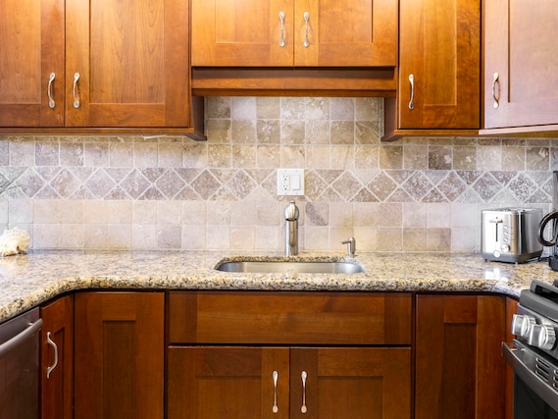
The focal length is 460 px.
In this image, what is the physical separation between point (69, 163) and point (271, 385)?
1373mm

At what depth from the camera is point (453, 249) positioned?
2102 millimetres

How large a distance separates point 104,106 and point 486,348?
1622mm

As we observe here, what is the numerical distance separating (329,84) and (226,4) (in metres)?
0.50

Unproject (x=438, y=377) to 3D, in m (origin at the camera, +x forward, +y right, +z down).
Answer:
(1.49, 0.52, 0.55)

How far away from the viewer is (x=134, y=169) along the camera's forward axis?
7.00 ft

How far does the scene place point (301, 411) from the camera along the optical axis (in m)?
1.51

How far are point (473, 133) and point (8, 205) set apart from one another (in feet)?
6.72

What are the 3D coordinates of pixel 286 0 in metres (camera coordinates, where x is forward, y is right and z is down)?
(1.76, 0.03, -0.80)

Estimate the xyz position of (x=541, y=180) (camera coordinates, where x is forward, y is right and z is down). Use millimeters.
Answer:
(2069, 1194, -134)

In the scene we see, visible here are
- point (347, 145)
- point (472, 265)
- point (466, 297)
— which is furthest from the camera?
point (347, 145)

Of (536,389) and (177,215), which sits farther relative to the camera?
(177,215)

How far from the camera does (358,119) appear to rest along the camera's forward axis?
209 cm

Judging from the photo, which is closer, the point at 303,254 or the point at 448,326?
the point at 448,326

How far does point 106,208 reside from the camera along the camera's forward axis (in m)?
2.14

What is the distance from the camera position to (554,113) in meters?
1.56

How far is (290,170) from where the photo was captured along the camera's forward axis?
210cm

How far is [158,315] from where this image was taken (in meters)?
1.53

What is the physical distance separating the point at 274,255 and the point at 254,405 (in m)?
0.69

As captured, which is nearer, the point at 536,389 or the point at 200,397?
the point at 536,389

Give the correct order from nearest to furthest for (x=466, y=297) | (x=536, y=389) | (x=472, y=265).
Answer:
(x=536, y=389), (x=466, y=297), (x=472, y=265)

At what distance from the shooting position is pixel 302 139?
210 cm

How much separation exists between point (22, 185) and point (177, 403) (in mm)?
1286
